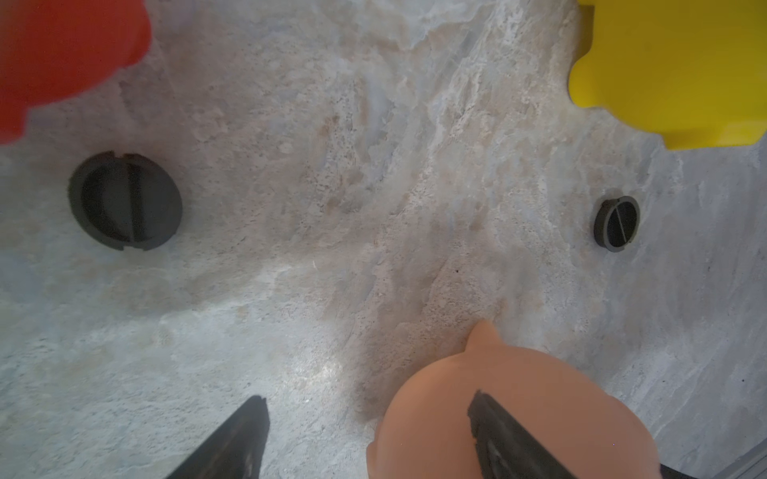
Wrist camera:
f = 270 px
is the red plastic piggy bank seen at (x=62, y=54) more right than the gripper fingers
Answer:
no
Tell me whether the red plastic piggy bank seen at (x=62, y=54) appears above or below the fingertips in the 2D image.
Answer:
above
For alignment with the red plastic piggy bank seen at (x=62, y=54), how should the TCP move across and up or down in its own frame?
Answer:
0.071 m to the left and 0.098 m up
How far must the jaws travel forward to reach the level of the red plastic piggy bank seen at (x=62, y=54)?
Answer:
0.012 m
